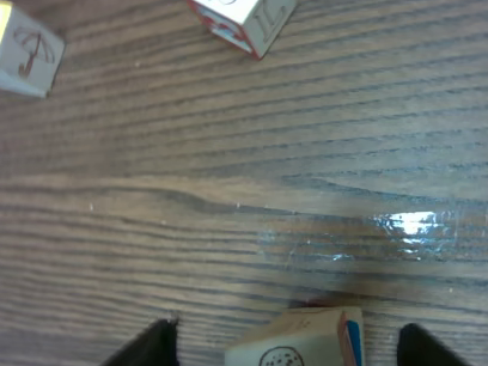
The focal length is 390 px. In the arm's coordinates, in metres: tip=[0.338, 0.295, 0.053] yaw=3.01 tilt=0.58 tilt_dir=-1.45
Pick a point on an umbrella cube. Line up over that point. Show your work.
Umbrella cube: pixel (2, 48)
Spot straight below the gripper: (321, 308)
Error right in the picture ≈ -0.134 m
Error up in the picture ≈ 0.106 m
Picture right, in the arm's axes = (cos(yaw), sin(yaw)) = (cos(3.01), sin(3.01)) = (-0.991, 0.131)
Picture up, in the arm's axes = (-sin(yaw), cos(yaw)) = (-0.131, -0.991)
Move = error right · picture right + error up · picture up = -0.134 · (-0.991, 0.131) + 0.106 · (-0.131, -0.991) = (0.119, -0.123) m
New position = tip + move = (0.338, 0.295) + (0.119, -0.123) = (0.457, 0.172) m
Distance to move = √(0.119² + (-0.123)²) = 0.171 m
Lined up before the move (within 0.02 m)? 0.171 ≥ 0.02, so no
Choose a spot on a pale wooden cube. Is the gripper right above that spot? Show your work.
Pale wooden cube: pixel (244, 12)
Spot straight below the gripper: (321, 308)
Error right in the picture ≈ -0.027 m
Error up in the picture ≈ 0.111 m
Picture right, in the arm's axes = (cos(yaw), sin(yaw)) = (cos(3.01), sin(3.01)) = (-0.991, 0.131)
Picture up, in the arm's axes = (-sin(yaw), cos(yaw)) = (-0.131, -0.991)
Move = error right · picture right + error up · picture up = -0.027 · (-0.991, 0.131) + 0.111 · (-0.131, -0.991) = (0.012, -0.114) m
New position = tip + move = (0.338, 0.295) + (0.012, -0.114) = (0.350, 0.181) m
Distance to move = √(0.012² + (-0.114)²) = 0.115 m
Lined up (within 0.02 m)? 0.115 ≥ 0.02, so no
